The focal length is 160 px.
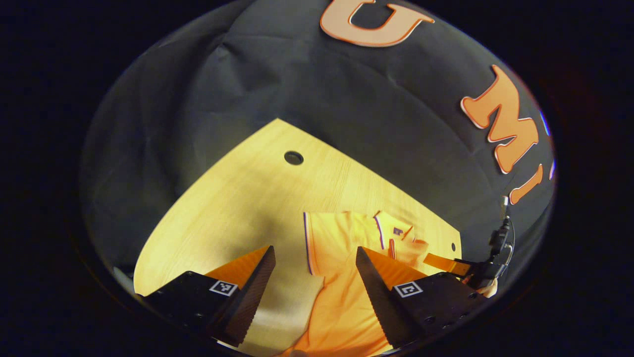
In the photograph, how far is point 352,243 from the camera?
13.00 inches

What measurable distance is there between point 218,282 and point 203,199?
9.84 inches

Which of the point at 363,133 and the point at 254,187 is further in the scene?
the point at 363,133

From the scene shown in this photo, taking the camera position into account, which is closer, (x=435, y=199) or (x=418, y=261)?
(x=418, y=261)

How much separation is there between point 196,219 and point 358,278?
1.143ft

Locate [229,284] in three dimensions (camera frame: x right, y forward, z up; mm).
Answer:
(-53, 65, -70)

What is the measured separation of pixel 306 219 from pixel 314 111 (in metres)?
0.341

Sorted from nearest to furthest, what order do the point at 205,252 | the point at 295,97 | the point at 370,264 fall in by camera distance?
the point at 370,264 < the point at 205,252 < the point at 295,97

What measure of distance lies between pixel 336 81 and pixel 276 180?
33.8cm

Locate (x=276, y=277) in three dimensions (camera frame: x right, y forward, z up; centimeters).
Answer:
(-7.3, 22.9, -19.3)

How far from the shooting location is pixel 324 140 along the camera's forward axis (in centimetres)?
49.2

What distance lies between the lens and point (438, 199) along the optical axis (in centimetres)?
51.3

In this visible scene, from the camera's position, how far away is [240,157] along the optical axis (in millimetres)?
366

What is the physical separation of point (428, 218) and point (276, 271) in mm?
600

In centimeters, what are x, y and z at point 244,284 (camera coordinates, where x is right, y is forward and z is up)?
(-4.6, 7.4, -7.4)

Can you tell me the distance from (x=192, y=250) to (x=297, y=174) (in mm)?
325

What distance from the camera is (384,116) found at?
1.249 ft

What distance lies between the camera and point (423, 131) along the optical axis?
0.369m

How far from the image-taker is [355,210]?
405 millimetres

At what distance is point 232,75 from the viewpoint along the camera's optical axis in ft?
1.070

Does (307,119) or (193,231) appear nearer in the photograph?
(193,231)

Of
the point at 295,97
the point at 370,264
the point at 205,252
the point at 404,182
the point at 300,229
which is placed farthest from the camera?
the point at 404,182

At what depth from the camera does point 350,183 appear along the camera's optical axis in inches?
18.62
